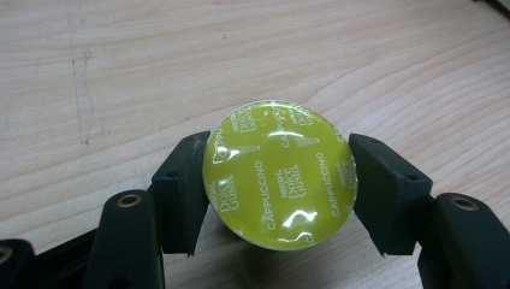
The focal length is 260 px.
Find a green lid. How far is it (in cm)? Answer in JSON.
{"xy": [280, 181], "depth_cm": 7.9}
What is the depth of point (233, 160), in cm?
8.2
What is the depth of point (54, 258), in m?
0.061
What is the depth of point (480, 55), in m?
0.175
